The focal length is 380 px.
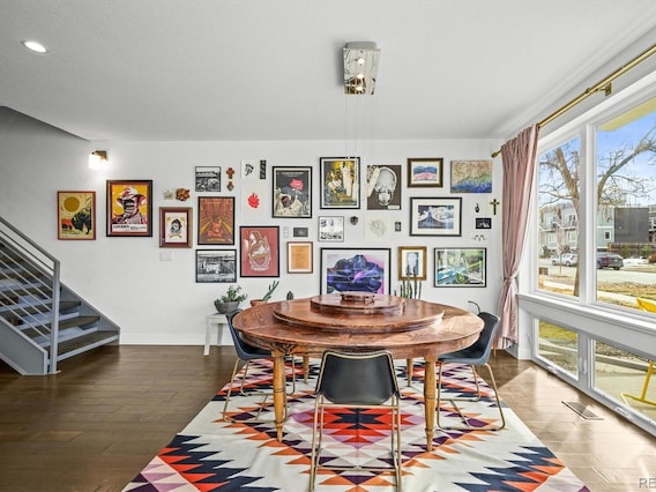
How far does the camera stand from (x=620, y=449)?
2.35m

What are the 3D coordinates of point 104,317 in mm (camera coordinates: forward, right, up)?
(5077, -2879, -917)

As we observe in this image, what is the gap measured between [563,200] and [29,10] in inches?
177

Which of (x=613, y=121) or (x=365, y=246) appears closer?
(x=613, y=121)

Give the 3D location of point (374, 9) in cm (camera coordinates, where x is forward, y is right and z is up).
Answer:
(224, 28, 139)

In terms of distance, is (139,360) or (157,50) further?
(139,360)

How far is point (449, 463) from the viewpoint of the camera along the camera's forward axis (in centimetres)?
223

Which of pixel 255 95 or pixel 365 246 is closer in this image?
pixel 255 95

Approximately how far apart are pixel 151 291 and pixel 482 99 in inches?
177

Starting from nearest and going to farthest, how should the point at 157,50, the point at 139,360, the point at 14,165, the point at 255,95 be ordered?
the point at 157,50, the point at 255,95, the point at 139,360, the point at 14,165

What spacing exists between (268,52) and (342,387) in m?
2.32

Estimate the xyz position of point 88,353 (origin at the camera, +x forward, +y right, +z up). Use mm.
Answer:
(4765, -2893, -1306)

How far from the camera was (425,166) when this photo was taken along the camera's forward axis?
484 cm

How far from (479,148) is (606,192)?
190 centimetres

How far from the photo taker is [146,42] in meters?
2.67

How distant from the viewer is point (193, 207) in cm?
505

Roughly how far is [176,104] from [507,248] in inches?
151

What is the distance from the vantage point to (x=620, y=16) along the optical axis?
229 centimetres

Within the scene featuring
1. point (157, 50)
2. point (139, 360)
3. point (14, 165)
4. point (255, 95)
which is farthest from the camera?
point (14, 165)

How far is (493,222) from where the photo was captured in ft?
15.7

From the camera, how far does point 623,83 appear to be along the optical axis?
2.67 m

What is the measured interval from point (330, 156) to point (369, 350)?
332 centimetres

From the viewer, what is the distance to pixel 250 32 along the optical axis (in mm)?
2530
